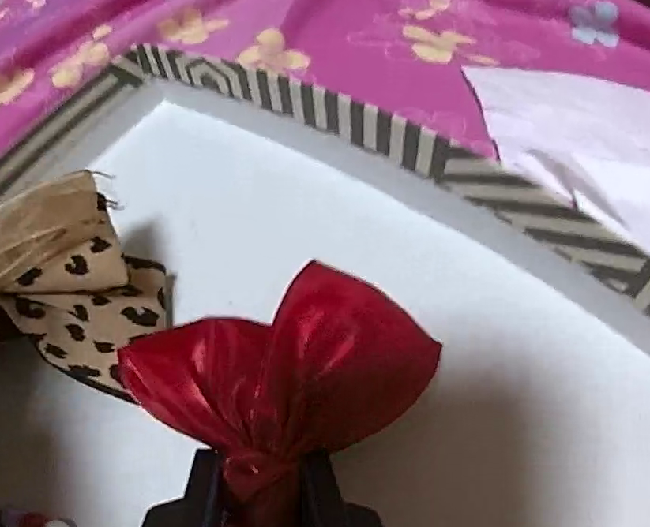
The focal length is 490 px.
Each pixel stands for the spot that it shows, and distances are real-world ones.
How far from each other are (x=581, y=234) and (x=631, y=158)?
0.096 metres

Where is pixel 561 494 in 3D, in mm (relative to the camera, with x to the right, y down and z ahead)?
(70, 62, 115)

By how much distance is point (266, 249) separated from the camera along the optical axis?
167 millimetres

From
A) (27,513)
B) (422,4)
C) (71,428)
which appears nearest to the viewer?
(27,513)

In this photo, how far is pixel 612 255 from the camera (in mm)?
122

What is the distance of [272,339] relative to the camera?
12.3 cm

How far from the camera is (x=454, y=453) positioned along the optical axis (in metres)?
0.125

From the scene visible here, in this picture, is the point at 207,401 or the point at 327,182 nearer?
the point at 207,401

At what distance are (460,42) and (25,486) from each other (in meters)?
0.286

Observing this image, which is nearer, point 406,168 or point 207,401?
point 207,401

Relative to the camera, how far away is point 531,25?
0.252m

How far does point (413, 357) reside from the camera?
12.2 cm

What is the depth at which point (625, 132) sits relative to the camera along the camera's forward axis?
197mm

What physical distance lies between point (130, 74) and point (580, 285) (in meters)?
0.203

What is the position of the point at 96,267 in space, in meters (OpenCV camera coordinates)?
(-0.064, 0.000, 0.126)

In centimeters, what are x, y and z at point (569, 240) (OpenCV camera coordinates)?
(7.3, -0.9, 13.1)

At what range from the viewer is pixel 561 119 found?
200 mm

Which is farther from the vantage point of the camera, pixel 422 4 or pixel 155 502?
pixel 422 4

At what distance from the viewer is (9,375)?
0.145 meters

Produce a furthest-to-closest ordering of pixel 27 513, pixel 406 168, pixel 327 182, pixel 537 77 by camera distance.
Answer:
pixel 537 77
pixel 327 182
pixel 406 168
pixel 27 513

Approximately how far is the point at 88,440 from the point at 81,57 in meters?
0.221

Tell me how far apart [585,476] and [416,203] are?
4.14 inches

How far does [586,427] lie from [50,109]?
23.3 centimetres
